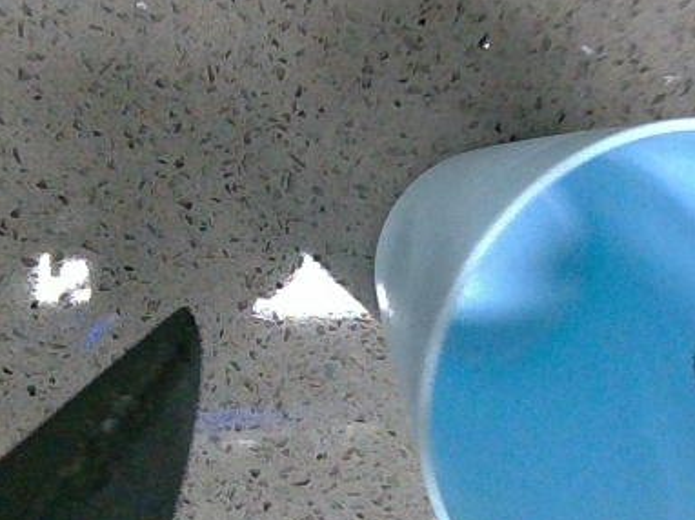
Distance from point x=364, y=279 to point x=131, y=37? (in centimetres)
7.7cm
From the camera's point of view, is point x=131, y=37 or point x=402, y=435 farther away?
point x=402, y=435
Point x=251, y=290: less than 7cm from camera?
nope
